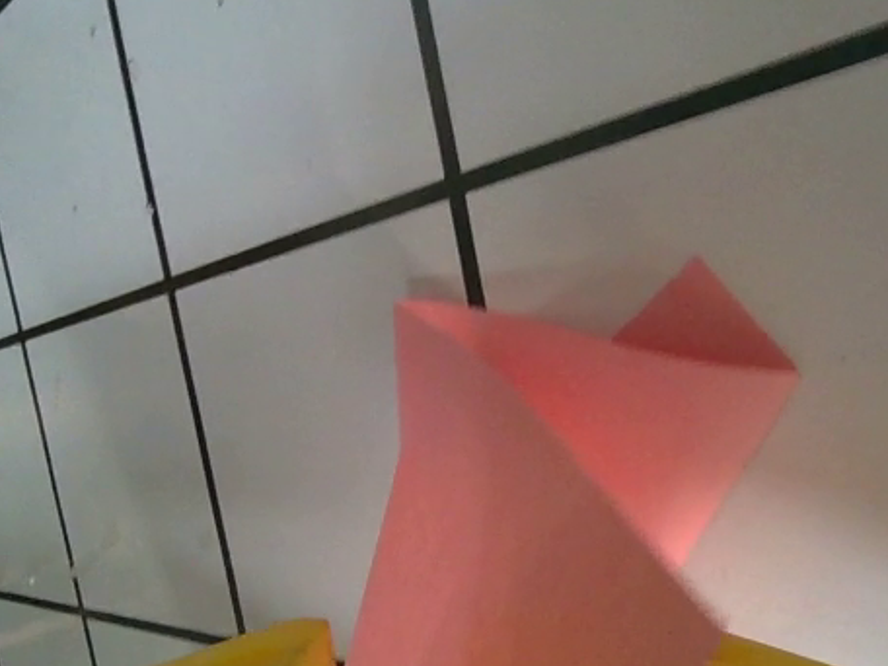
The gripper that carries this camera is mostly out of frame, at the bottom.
(1) How big is the gap between the gripper tips and the paper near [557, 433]?
Solution: 42 millimeters
